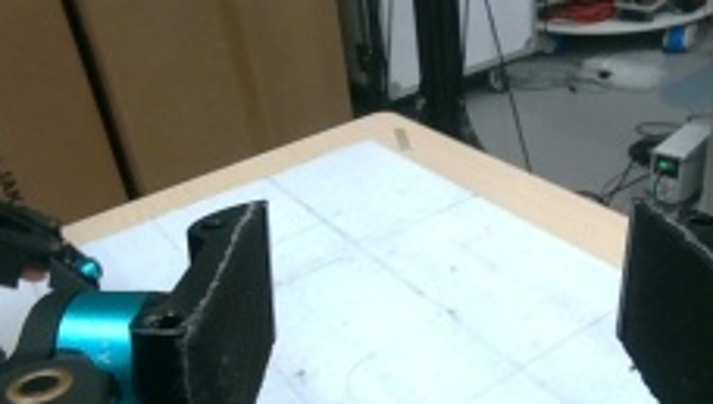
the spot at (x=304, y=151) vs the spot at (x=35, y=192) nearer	The spot at (x=304, y=151).
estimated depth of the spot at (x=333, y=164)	0.8m.
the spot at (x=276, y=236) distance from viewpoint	0.6m.
